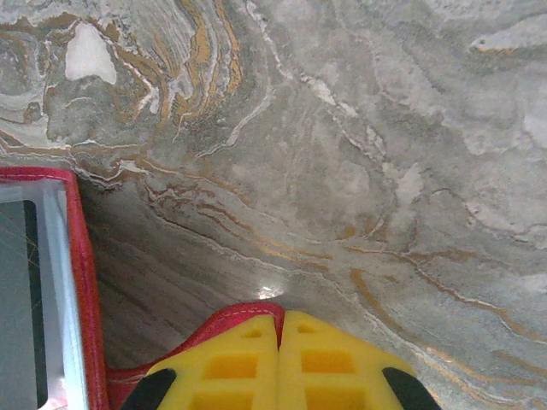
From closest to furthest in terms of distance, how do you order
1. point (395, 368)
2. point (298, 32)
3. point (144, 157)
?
1. point (395, 368)
2. point (298, 32)
3. point (144, 157)

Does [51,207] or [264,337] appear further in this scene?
[51,207]

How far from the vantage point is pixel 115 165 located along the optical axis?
11.1cm

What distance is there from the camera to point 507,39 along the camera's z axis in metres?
0.069

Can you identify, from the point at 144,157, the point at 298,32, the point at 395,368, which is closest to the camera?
the point at 395,368

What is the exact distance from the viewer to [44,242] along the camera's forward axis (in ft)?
0.374

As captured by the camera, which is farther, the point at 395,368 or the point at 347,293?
the point at 347,293

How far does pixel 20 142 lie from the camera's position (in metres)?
0.124

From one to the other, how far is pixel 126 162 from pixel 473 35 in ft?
0.333

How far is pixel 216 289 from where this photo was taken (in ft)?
0.353

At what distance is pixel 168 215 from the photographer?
108mm

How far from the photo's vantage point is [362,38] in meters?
0.079

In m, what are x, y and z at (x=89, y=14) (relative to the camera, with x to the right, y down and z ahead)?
(-0.058, -0.059, 0.103)

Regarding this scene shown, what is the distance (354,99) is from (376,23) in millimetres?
17

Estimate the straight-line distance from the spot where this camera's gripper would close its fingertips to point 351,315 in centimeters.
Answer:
2.1

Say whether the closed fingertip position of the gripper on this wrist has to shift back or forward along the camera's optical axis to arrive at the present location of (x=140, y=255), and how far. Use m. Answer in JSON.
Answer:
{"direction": "forward", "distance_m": 0.022}

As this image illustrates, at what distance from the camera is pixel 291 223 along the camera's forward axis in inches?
3.71

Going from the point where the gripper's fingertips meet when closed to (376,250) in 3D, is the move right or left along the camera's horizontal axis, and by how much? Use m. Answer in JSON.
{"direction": "right", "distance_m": 0.026}

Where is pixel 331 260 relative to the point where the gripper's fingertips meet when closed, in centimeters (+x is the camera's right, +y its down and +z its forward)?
(1.5, -2.0, -0.1)

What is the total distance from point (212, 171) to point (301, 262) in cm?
3.7

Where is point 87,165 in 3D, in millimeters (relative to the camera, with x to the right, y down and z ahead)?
(-65, -14, 116)

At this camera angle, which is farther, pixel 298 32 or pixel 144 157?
pixel 144 157

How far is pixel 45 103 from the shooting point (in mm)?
116

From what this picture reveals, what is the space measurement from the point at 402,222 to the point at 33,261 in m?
0.121

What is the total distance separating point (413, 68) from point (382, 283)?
5.4cm

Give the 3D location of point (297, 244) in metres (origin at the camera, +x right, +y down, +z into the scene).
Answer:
(0.006, 0.011, 0.095)

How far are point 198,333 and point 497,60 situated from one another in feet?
0.365
